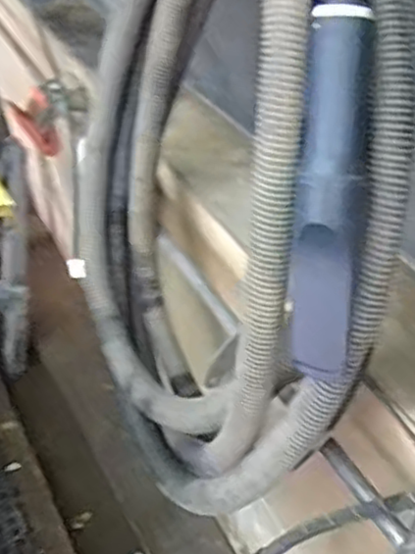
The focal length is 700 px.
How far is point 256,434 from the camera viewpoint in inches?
28.85

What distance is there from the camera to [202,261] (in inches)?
43.54

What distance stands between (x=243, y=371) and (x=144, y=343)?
16.30 inches

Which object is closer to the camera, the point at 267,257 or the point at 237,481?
the point at 267,257

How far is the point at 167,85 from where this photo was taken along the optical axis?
90.4 centimetres

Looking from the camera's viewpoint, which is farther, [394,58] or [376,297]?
[376,297]

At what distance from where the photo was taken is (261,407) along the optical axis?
28.51 inches

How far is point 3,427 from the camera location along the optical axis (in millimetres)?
2070

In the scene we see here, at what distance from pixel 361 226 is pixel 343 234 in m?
0.02

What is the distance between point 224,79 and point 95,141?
317 mm

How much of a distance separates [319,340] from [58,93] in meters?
0.98

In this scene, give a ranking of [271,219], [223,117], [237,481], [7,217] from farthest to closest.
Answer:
[7,217], [223,117], [237,481], [271,219]

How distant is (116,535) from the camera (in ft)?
6.34

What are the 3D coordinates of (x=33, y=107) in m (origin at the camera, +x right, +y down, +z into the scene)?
(-0.348, -0.342, 1.423)

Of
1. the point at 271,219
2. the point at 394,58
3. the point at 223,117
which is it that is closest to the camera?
the point at 394,58

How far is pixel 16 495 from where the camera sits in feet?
6.22

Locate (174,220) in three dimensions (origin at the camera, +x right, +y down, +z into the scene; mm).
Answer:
(-52, -90, 1110)

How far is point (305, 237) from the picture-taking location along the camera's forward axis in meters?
0.56

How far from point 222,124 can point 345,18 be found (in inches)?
27.03

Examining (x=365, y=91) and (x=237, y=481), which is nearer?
(x=365, y=91)

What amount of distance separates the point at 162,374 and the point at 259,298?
457mm

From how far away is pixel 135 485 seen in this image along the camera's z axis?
1.89 metres

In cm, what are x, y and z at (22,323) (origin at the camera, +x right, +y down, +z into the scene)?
(-60.3, 14.7, 238.1)
